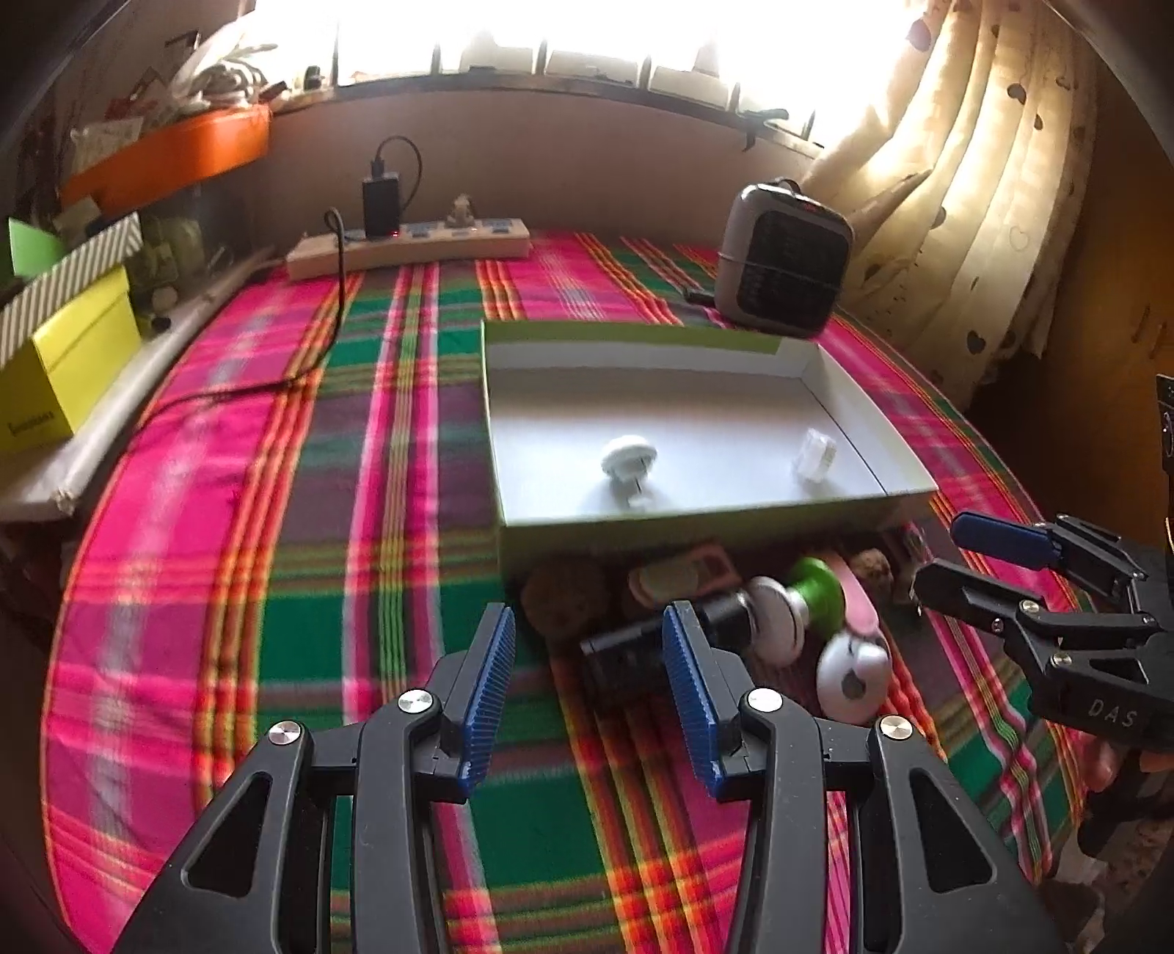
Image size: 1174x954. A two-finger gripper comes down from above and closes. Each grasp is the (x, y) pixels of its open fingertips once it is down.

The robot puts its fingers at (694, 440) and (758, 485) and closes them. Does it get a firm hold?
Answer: No

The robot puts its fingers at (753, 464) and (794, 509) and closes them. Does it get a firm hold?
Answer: No

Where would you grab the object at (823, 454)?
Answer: [[776, 451], [834, 492]]

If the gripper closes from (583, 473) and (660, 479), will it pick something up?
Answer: Yes

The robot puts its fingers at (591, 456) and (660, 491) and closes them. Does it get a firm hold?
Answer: Yes

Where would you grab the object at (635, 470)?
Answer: [[544, 474], [693, 481]]

